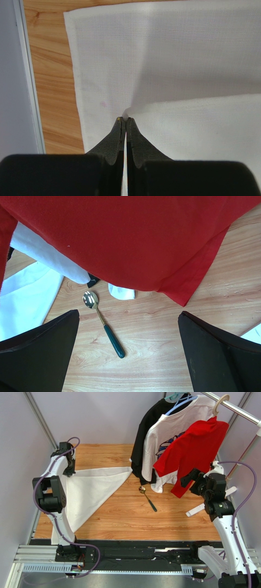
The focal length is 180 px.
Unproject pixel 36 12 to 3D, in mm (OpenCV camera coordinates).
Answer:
(-108, -98, 199)

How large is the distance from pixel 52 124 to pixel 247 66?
0.856 feet

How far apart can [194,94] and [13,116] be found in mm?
278

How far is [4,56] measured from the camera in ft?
0.81

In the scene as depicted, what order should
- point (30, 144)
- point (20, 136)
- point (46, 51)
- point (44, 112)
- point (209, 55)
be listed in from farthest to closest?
point (30, 144) > point (20, 136) > point (44, 112) > point (46, 51) > point (209, 55)

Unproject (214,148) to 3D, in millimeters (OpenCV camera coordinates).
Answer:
(101, 61, 212)

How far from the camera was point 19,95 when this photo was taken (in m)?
0.29

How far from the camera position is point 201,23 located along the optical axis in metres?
0.17

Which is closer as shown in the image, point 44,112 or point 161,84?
point 161,84

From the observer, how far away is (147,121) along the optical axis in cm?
21.8

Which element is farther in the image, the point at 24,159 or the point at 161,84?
the point at 161,84

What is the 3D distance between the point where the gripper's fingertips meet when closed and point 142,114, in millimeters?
70

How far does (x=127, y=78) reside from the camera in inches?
8.10

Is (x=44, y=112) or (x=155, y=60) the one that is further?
(x=44, y=112)

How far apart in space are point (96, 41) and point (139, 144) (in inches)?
5.69

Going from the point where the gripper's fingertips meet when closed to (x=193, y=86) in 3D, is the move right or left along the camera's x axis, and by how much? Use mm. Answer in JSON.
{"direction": "right", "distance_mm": 71}

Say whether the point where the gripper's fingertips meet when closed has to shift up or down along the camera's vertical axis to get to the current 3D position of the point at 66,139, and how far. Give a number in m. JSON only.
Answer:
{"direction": "down", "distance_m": 0.044}

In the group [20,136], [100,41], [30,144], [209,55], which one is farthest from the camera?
[30,144]

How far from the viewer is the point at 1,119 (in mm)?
266

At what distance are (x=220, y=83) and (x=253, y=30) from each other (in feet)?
0.18

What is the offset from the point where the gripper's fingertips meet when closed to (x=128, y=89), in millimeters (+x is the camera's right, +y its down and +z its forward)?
(1, -31, 62)

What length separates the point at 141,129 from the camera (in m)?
0.22

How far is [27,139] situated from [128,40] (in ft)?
0.88

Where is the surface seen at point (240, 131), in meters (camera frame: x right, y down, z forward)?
(0.122, 0.037, 0.195)

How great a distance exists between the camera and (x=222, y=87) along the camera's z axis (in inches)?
7.19

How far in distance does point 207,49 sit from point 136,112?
10.5cm

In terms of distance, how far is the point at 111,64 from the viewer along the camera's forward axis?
0.20 meters
